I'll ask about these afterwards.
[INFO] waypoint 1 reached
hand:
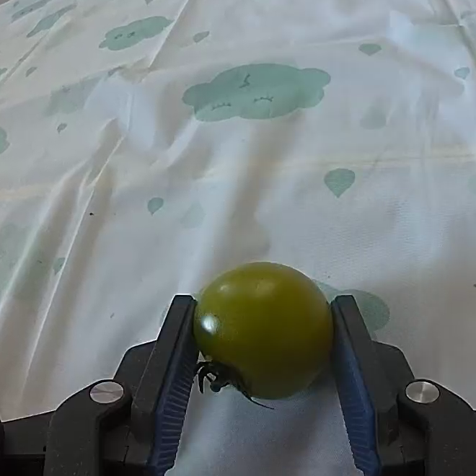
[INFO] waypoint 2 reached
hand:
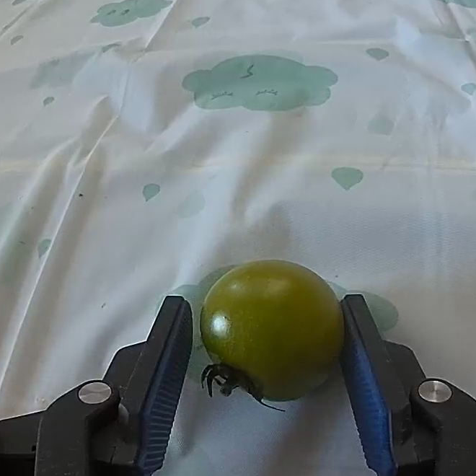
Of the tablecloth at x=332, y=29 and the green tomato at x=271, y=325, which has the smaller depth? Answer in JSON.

{"estimate": "green tomato"}

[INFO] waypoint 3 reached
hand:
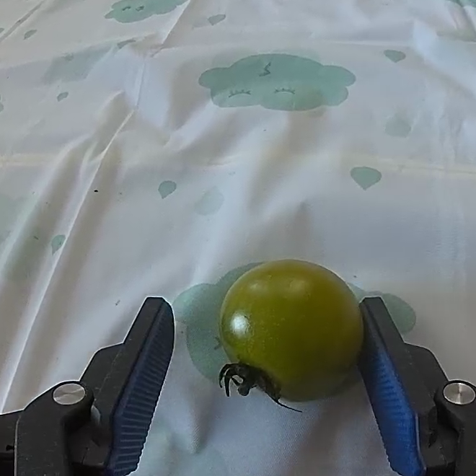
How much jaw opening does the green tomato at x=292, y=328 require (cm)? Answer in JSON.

{"estimate_cm": 3.6}

